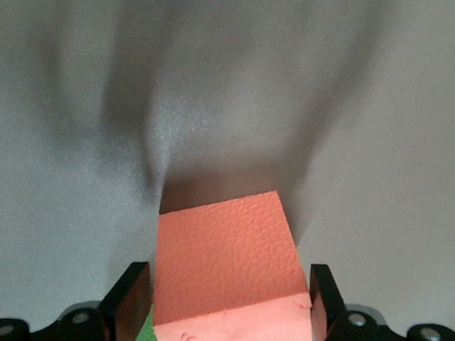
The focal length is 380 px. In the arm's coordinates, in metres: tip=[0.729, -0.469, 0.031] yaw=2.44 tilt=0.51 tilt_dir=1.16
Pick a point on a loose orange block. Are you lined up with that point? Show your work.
Loose orange block: pixel (222, 251)
Going straight down, the gripper lands at: (230, 290)
Error right in the image ≈ -0.002 m
Error up in the image ≈ 0.024 m
Image right, in the arm's axes = (cos(yaw), sin(yaw)) = (cos(2.44), sin(2.44)) = (-0.764, 0.645)
Image up, in the arm's axes = (-sin(yaw), cos(yaw)) = (-0.645, -0.764)
Move = error right × image right + error up × image up = -0.002 × (-0.764, 0.645) + 0.024 × (-0.645, -0.764) = (-0.014, -0.020) m
Goal = tip + move = (0.729, -0.469) + (-0.014, -0.020) = (0.715, -0.489) m
Distance to move = √((-0.014)² + (-0.020)²) = 0.024 m
Lined up (within 0.02 m)? 0.024 ≥ 0.02, so no
